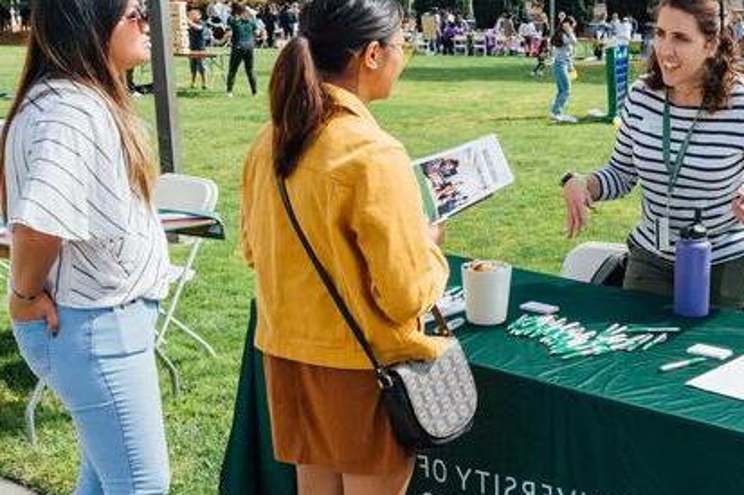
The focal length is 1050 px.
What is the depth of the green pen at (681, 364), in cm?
250.6
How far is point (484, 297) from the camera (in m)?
2.854
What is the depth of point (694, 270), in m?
2.809
